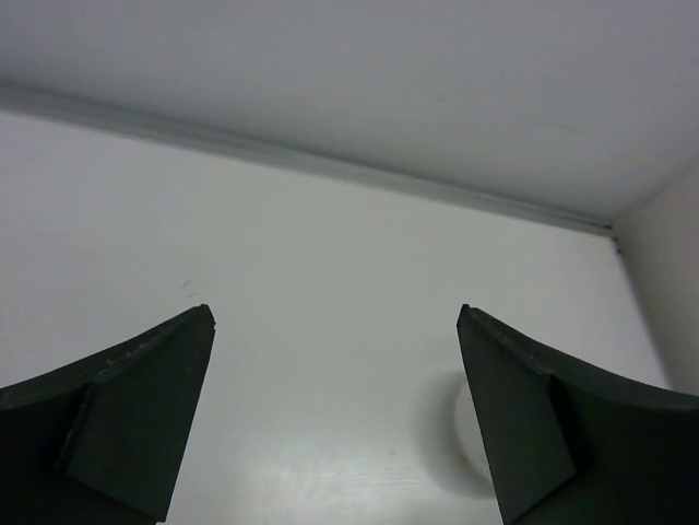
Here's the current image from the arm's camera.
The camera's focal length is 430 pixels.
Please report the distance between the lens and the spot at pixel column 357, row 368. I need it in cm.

About 54.0 cm

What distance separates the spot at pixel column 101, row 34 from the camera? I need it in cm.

About 52.2 cm

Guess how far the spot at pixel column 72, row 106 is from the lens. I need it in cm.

About 60.0 cm

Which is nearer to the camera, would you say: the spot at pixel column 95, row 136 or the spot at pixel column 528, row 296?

The spot at pixel column 95, row 136

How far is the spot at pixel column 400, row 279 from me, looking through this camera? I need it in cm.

About 63.2 cm

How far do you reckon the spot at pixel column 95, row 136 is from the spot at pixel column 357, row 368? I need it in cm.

About 48.3 cm

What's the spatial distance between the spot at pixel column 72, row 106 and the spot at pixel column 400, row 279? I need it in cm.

About 52.9 cm

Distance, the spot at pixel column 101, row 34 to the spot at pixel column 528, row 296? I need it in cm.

About 70.6 cm

